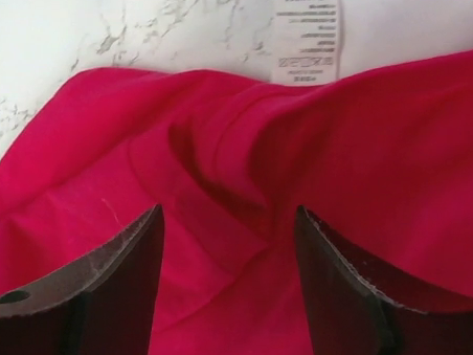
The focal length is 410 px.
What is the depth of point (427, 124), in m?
0.134
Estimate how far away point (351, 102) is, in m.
0.138
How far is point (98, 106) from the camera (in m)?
0.177
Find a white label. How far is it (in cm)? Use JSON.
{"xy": [307, 32], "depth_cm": 15.9}
